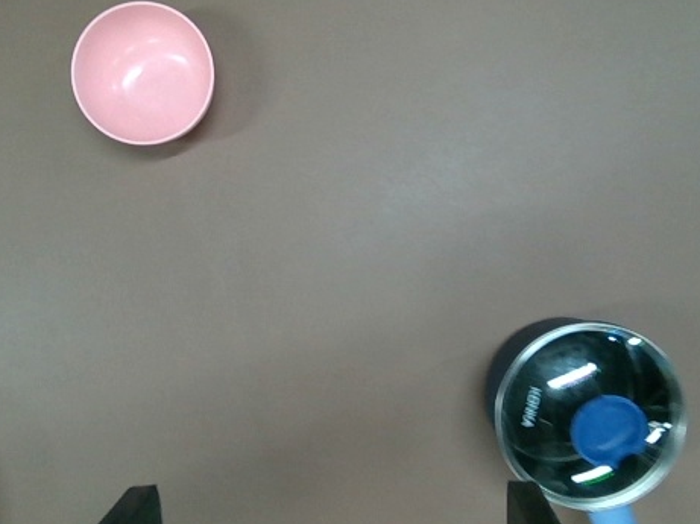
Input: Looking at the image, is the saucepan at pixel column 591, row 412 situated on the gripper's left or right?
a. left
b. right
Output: b
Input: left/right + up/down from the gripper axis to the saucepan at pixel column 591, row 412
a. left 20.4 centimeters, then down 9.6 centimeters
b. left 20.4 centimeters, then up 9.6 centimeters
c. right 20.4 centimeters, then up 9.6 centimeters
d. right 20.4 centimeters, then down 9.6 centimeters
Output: d
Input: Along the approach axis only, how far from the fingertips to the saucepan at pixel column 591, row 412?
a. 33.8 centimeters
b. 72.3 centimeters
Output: a
